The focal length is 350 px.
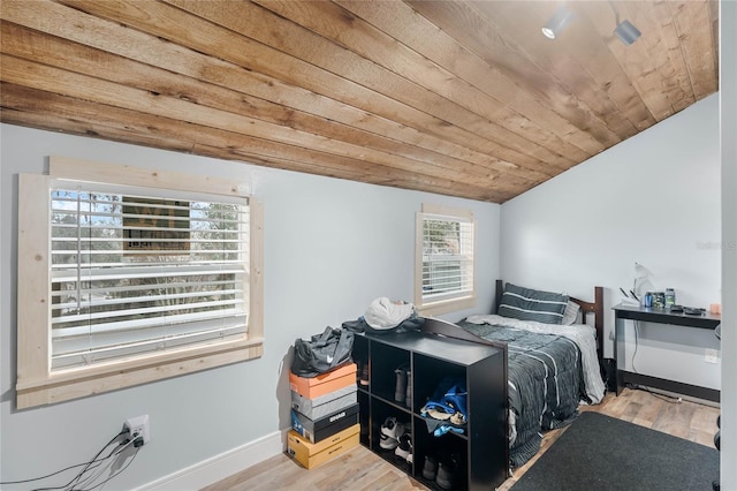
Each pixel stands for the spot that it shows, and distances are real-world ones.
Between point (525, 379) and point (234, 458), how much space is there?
1938mm

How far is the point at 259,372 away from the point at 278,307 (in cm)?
43

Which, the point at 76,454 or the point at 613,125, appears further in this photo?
the point at 613,125

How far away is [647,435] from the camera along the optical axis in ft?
8.23

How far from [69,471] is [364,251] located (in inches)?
83.6

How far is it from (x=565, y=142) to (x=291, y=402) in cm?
319

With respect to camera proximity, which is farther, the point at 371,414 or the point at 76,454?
the point at 371,414

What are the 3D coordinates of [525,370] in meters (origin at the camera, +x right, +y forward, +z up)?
(1.09, 2.39, -0.86)

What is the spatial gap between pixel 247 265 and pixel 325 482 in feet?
4.52

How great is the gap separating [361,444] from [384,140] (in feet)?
6.95

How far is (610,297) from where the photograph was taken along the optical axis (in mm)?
3557

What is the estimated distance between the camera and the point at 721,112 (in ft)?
1.88

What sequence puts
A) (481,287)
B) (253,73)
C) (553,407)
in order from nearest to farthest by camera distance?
1. (253,73)
2. (553,407)
3. (481,287)

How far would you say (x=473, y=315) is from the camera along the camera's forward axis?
13.0ft

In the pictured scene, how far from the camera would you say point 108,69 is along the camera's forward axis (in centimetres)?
138

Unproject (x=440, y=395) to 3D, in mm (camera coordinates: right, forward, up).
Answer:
(453, 2180, -947)

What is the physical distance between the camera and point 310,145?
2.21 metres

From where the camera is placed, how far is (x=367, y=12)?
1.46 m

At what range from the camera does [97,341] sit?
1.73 m

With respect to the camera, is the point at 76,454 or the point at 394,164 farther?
the point at 394,164

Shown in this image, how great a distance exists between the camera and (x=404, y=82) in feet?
6.19

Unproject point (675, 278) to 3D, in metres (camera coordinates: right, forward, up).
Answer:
(2.85, 3.21, -0.30)

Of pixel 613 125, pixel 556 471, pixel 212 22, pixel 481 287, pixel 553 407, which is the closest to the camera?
pixel 212 22
